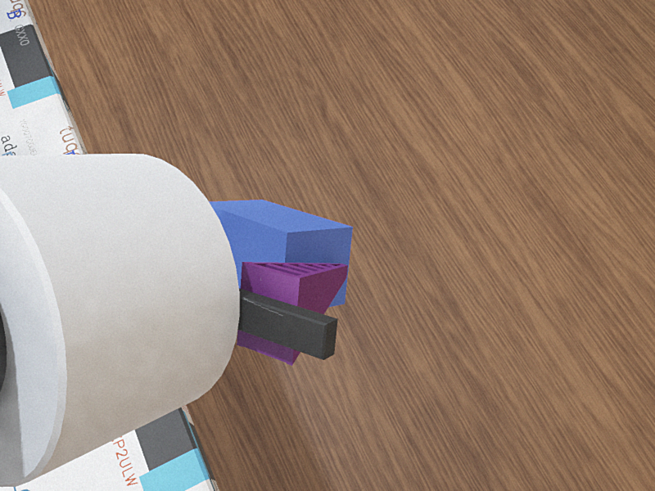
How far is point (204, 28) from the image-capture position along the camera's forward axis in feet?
4.44

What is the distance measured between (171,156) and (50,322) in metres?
1.14

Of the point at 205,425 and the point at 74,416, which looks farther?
the point at 205,425

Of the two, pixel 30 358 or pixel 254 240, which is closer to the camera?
pixel 30 358

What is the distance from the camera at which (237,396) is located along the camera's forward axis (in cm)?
101.0

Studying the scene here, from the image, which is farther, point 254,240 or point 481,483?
point 481,483

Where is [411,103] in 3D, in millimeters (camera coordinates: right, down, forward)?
(180, -304, 1273)

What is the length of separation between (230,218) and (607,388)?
99.0cm

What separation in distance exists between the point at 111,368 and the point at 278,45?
4.265 ft

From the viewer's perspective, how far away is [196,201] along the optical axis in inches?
6.18

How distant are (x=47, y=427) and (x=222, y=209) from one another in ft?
0.39

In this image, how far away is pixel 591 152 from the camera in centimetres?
122.7

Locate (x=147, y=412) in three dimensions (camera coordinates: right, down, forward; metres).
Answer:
(-0.045, 0.041, 0.147)

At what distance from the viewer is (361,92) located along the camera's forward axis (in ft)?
4.21

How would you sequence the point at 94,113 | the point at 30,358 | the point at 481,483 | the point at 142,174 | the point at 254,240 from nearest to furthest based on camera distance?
the point at 30,358 < the point at 142,174 < the point at 254,240 < the point at 481,483 < the point at 94,113

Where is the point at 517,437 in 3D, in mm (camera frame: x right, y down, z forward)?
(317, 319, 989)

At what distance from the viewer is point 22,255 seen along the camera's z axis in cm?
11.8

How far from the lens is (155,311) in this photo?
0.445 feet

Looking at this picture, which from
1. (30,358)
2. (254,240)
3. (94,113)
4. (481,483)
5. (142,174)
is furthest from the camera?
(94,113)

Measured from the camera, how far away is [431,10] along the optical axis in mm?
1386

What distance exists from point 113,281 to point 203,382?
4.6 cm

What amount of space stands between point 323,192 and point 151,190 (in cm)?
103.4

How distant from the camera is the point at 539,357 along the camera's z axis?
104.6cm
